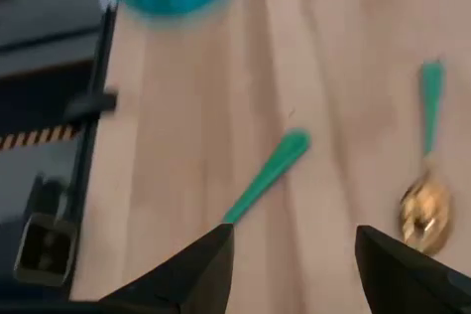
<question>Tell me which way, left or right, the TCP should go for the spoon @ (426, 200).</question>
<answer>Right.</answer>
<question>Is the teal handle @ (433, 71) found on the right side of the jaws from the camera's view? Return a boolean.</question>
<answer>True</answer>
<question>Tell me whether the jaws would still fall short of the teal handle @ (433, 71) once pushed 0.083 metres along their axis. Return a boolean.</question>
<answer>True</answer>
<question>Vertically, in the tool's frame, how far is it from the tool tip's line to the teal handle @ (433, 71)?</question>
<answer>Up 0.048 metres.</answer>
